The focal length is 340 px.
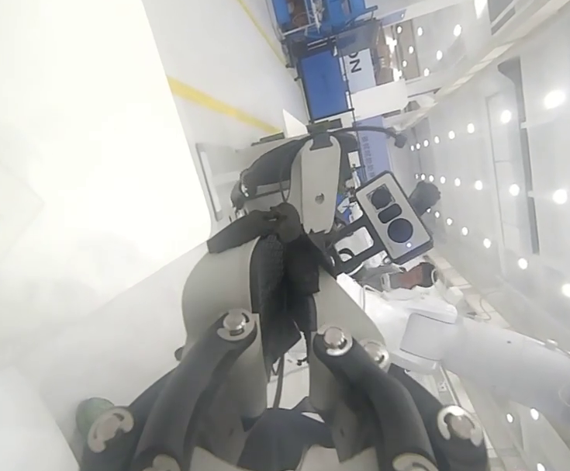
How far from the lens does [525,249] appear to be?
5538 millimetres

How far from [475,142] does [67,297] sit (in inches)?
283.28

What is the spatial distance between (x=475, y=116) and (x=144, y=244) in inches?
281.31

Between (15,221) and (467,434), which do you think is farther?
(15,221)

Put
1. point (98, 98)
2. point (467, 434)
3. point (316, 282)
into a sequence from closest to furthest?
point (467, 434)
point (316, 282)
point (98, 98)

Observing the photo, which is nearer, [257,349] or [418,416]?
[418,416]

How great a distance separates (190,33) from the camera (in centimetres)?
242.8

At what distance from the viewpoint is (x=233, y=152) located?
276.0 cm

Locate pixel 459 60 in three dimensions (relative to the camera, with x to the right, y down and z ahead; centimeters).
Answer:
(298.8, -294.8, 593.8)

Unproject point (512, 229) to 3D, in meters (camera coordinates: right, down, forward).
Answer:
(3.859, -0.089, 5.750)

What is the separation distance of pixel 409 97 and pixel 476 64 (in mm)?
1160

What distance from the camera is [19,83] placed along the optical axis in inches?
13.64

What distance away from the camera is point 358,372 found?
8.3 centimetres

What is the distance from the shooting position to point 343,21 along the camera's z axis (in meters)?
5.142

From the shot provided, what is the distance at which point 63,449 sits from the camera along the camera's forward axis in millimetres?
645

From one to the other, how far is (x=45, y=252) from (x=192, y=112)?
2.074m

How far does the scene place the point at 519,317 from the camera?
558.2 cm

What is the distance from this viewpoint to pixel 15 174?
323 millimetres

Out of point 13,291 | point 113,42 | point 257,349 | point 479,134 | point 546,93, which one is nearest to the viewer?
point 257,349

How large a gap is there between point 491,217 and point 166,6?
626.6 cm

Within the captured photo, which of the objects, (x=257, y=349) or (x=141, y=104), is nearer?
(x=257, y=349)

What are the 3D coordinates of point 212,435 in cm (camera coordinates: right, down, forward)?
(-1.6, 4.6, 7.8)

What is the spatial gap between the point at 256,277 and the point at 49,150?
0.348 metres
